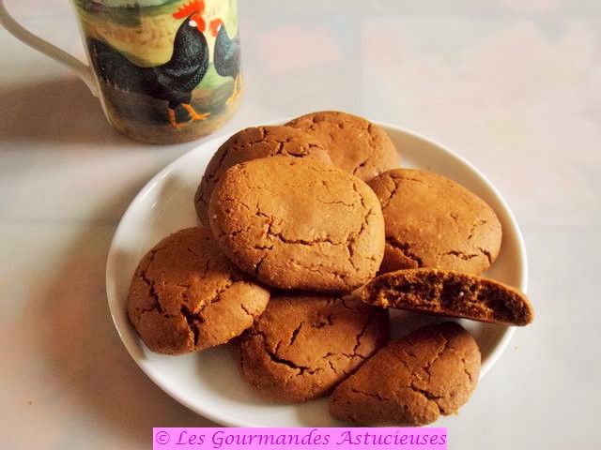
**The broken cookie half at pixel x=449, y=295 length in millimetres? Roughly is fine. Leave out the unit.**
68

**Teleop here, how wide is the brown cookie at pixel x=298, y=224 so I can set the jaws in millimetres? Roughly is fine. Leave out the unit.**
75

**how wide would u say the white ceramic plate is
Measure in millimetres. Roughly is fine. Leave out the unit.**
186

